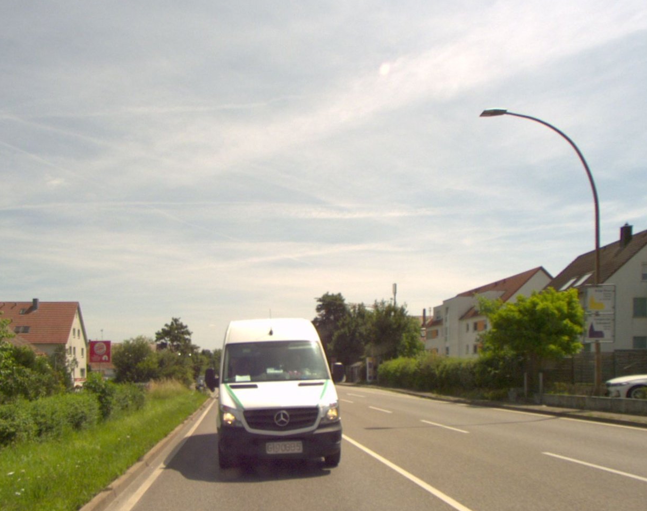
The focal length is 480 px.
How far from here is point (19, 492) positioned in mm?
4843

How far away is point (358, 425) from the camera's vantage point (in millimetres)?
13972

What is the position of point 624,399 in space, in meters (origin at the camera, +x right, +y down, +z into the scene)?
(9.64, 4.78, 16.84)

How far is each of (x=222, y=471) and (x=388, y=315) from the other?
5013cm

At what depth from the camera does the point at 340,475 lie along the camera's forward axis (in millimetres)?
7176

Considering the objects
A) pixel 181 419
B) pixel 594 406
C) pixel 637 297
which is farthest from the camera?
pixel 637 297

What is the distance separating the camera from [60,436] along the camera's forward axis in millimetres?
11429

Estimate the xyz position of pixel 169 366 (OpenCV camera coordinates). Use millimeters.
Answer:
(-13002, 8960, 38222)

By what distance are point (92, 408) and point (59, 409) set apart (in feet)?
8.85

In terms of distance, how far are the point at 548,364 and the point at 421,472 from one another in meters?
15.8

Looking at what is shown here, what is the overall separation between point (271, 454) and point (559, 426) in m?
9.90

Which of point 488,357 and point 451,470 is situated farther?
point 488,357

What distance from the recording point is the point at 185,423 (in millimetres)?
13527

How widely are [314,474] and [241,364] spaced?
222 cm

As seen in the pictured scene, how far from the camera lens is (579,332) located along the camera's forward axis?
793 inches

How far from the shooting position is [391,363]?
45.6m

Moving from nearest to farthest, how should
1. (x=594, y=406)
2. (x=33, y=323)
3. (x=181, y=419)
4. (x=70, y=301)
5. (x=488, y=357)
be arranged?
(x=181, y=419) < (x=594, y=406) < (x=488, y=357) < (x=33, y=323) < (x=70, y=301)

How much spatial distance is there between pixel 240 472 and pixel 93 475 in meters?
2.35

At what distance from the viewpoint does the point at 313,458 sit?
681 centimetres

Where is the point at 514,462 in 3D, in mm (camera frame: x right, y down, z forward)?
(3250, 3566, 8356)

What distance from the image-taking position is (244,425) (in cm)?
654

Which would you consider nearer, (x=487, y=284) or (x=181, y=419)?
(x=181, y=419)

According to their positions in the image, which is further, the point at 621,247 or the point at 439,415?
the point at 621,247
